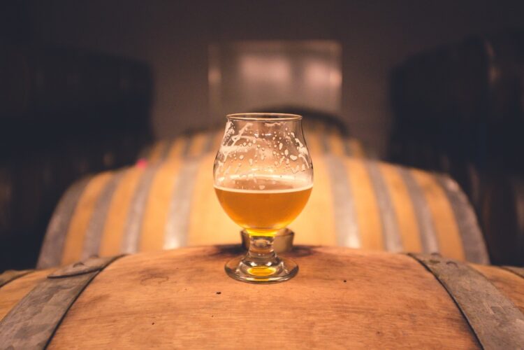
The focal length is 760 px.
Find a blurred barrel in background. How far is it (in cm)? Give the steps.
Position in the image: (199, 218)
Endpoints: (56, 211), (468, 207)
Size in the image = sqrt((468 - 56)^2 + (211 - 207)^2) = 412 px
Real size: about 83.0 cm
Depth = focal length * real size / size in the image = 760 * 83.0 / 412 = 153.1 cm
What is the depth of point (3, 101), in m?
1.69
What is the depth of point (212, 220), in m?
1.47
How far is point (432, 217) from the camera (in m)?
1.52
